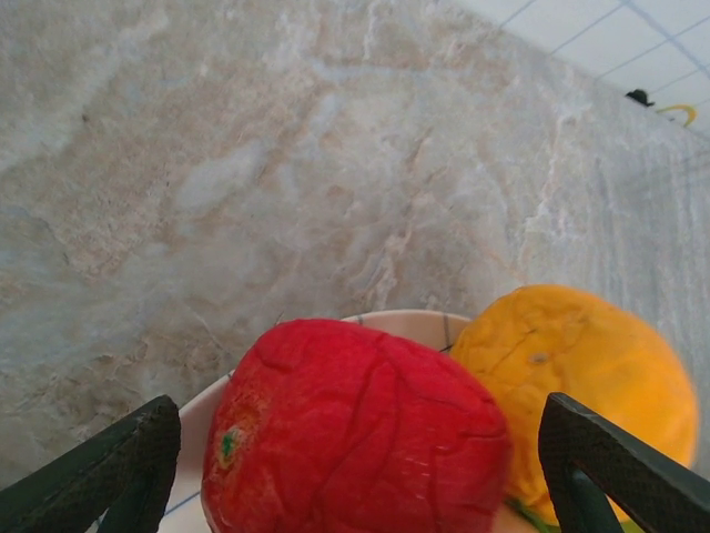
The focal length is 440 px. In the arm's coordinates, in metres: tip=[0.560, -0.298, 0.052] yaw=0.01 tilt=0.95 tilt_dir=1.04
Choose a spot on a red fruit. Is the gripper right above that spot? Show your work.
Red fruit: pixel (355, 439)
Spot straight below the gripper: (359, 418)
Gap right in the picture ≈ -0.012 m
Gap up in the picture ≈ -0.003 m
Picture right, in the arm's axes = (cos(yaw), sin(yaw)) = (cos(0.01), sin(0.01)) = (1.000, 0.010)
Picture up, in the arm's axes = (-sin(yaw), cos(yaw)) = (-0.010, 1.000)
Move = gap right × picture right + gap up × picture up = -0.012 × (1.000, 0.010) + (-0.003) × (-0.010, 1.000) = (-0.012, -0.003) m
Goal = tip + move = (0.560, -0.298) + (-0.012, -0.003) = (0.548, -0.301) m
Length of the move = √((-0.012)² + (-0.003)²) = 0.012 m
Lined up (within 0.02 m)? 0.012 < 0.02, so yes
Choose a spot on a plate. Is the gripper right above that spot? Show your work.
Plate: pixel (409, 321)
Spot straight below the gripper: (359, 418)
Gap right in the picture ≈ 0.043 m
Gap up in the picture ≈ 0.031 m
Picture right, in the arm's axes = (cos(yaw), sin(yaw)) = (cos(0.01), sin(0.01)) = (1.000, 0.010)
Picture up, in the arm's axes = (-sin(yaw), cos(yaw)) = (-0.010, 1.000)
Move = gap right × picture right + gap up × picture up = 0.043 × (1.000, 0.010) + 0.031 × (-0.010, 1.000) = (0.043, 0.031) m
Goal = tip + move = (0.560, -0.298) + (0.043, 0.031) = (0.603, -0.267) m
Length of the move = √(0.043² + 0.031²) = 0.053 m
Lined up (within 0.02 m)? 0.053 ≥ 0.02, so no
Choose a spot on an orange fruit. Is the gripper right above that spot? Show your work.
Orange fruit: pixel (578, 376)
Spot straight below the gripper: (359, 418)
Gap right in the picture ≈ 0.051 m
Gap up in the picture ≈ 0.009 m
Picture right, in the arm's axes = (cos(yaw), sin(yaw)) = (cos(0.01), sin(0.01)) = (1.000, 0.010)
Picture up, in the arm's axes = (-sin(yaw), cos(yaw)) = (-0.010, 1.000)
Move = gap right × picture right + gap up × picture up = 0.051 × (1.000, 0.010) + 0.009 × (-0.010, 1.000) = (0.051, 0.010) m
Goal = tip + move = (0.560, -0.298) + (0.051, 0.010) = (0.611, -0.288) m
Length of the move = √(0.051² + 0.010²) = 0.052 m
Lined up (within 0.02 m)? 0.052 ≥ 0.02, so no
